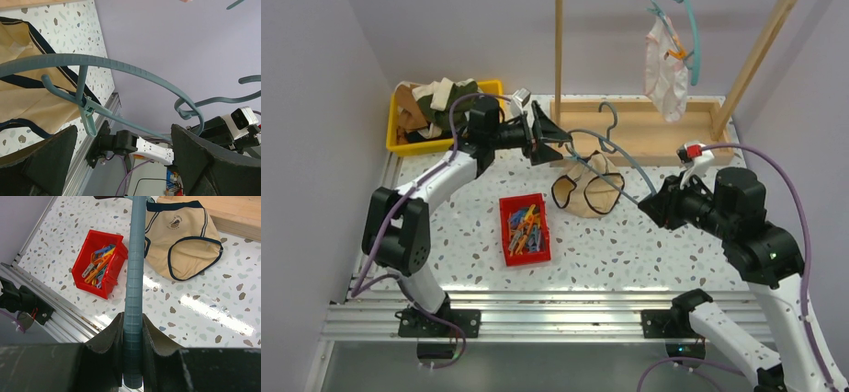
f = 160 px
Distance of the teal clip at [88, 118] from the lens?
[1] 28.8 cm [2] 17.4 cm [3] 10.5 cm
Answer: 2
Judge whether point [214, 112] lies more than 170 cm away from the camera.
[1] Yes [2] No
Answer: 2
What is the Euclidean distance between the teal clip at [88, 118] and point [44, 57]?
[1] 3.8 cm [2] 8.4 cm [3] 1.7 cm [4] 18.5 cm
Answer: 2
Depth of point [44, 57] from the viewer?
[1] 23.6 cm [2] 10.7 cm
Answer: 2
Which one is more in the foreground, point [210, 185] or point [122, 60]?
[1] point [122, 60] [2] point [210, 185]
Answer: 2
